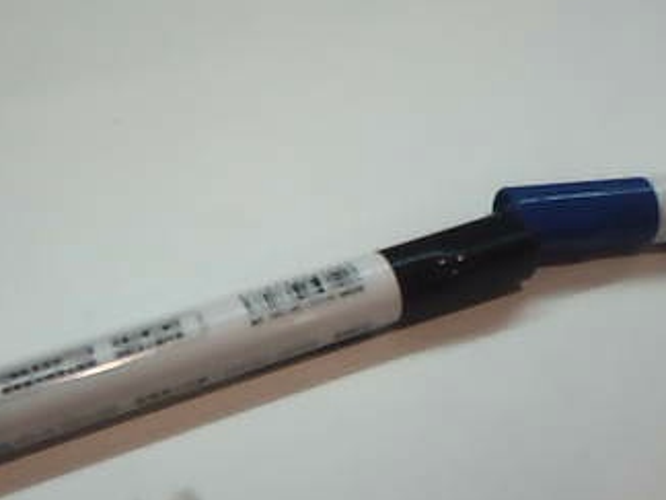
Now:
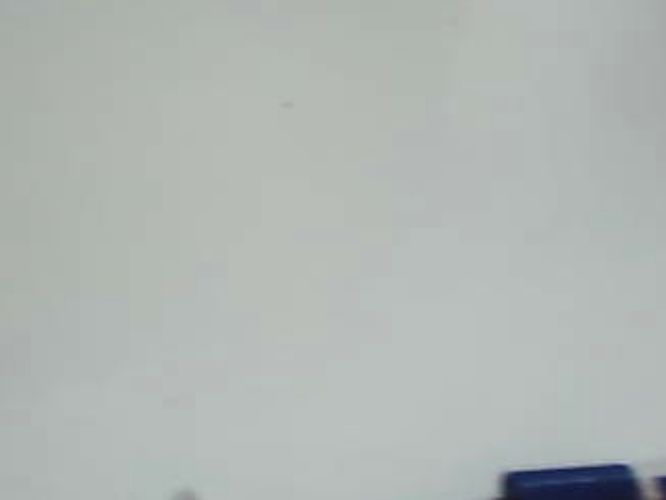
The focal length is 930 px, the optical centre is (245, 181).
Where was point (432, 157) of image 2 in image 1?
out of view
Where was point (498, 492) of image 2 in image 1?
[494, 210]
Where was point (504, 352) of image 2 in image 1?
[502, 62]
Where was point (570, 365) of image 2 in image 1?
[577, 75]
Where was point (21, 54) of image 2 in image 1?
out of view
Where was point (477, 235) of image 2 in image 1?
out of view
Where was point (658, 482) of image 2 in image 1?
out of view
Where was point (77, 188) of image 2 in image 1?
out of view
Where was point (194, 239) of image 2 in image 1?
out of view
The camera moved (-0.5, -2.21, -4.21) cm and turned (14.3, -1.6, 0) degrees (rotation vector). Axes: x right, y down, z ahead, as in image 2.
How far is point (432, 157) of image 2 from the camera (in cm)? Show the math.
Match in image 1: out of view, so can't triangulate
Depth by eye ≈ 36.9 cm
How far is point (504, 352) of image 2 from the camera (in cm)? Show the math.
Match in image 1: (502, 62)
Lens distortion: small
With the camera's turn undone = (502, 62) rotated by (-14.3, 1.6, 0) degrees = (530, 295)
Disparity in y = 295 - 352 = -57 px
Pixels from centre = 295 - 181 = 114 px
Depth = (focal length * move down - pixels from centre * move ahead) / disparity = (930 * (-2.21) - 114 * (-4.21)) / (-57) = (-2055.3 - (-479.94)) / (-57) = -1575.36 / (-57) = 27.6 cm
